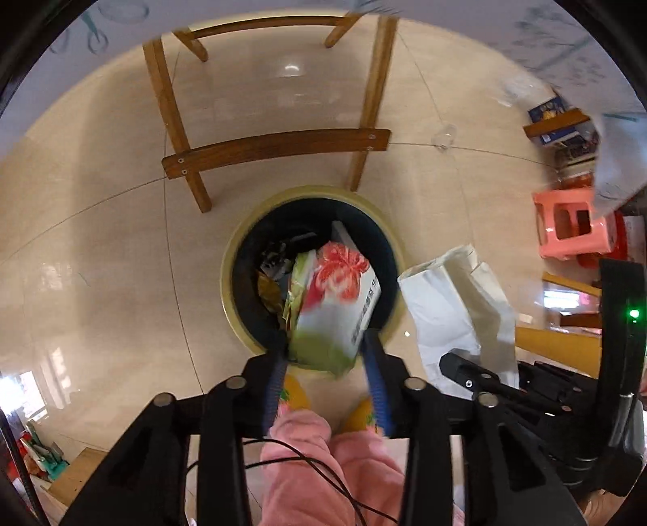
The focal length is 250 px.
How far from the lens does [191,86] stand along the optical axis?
47.2cm

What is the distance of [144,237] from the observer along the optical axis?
1.570 feet

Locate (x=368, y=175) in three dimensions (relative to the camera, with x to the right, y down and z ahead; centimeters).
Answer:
(11.0, -23.1, 54.7)

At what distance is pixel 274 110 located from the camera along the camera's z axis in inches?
20.27

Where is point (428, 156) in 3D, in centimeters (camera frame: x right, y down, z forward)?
(28.8, -31.7, 57.6)

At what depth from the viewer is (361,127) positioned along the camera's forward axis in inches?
15.74

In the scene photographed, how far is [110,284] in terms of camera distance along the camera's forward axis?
0.46m

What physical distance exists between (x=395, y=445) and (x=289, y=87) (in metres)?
1.03

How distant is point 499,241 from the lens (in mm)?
620

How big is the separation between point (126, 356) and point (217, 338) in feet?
0.93

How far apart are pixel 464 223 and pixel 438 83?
0.50 m

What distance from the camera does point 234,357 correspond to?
1.706ft

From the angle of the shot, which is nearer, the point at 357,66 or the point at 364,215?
the point at 364,215

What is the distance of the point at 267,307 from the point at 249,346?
0.538 ft

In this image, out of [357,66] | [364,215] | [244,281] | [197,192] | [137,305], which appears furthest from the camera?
[357,66]

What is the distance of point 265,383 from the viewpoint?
8.4 cm

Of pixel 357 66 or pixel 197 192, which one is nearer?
pixel 197 192

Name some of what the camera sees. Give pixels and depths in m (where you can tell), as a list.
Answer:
- round bin [228,283]: 0.281 m
- pink plastic stool [566,226]
